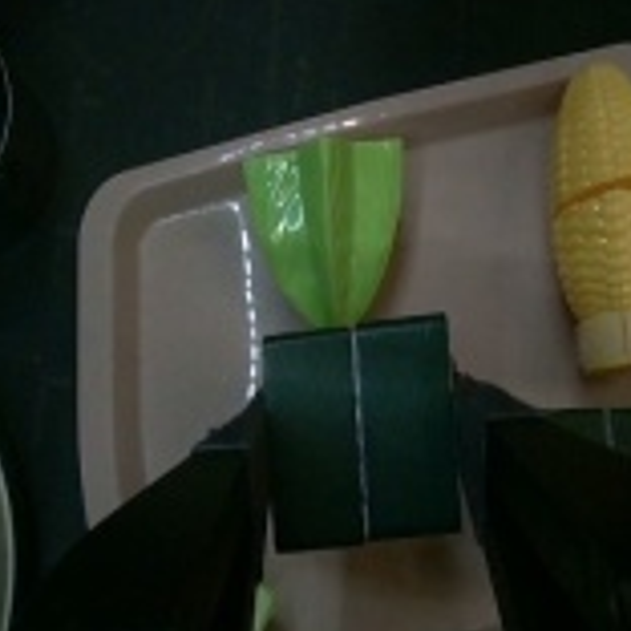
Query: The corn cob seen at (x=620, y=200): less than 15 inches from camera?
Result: Yes.
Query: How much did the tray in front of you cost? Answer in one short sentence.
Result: I can't tell the tray's price from the image.
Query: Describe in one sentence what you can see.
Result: A pale pinkish tray on a dark surface holds a yellow corn cob and a bright green wedge-shaped piece, with dark gripper parts in the foreground.
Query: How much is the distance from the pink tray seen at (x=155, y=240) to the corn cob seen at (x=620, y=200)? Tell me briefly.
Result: Around 6.7 inches.
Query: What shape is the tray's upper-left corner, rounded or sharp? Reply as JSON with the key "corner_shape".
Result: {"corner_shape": "rounded"}
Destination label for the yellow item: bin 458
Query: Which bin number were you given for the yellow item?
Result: Bin 458
